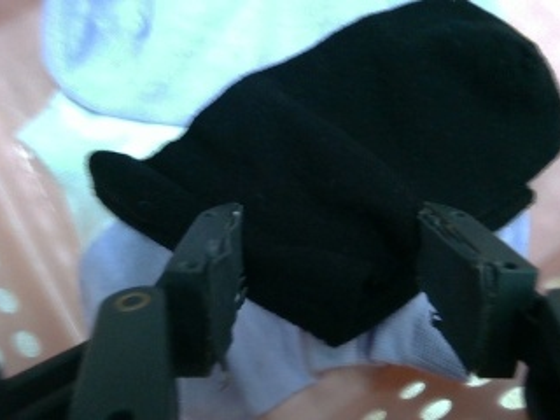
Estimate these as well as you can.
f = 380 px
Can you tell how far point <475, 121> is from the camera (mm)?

128 mm

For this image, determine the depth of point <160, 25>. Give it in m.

0.147 m

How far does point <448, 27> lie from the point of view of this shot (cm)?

13.4 cm

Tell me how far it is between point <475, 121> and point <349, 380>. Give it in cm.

10.1 cm

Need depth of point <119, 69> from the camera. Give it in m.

0.145 m

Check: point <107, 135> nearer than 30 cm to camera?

yes

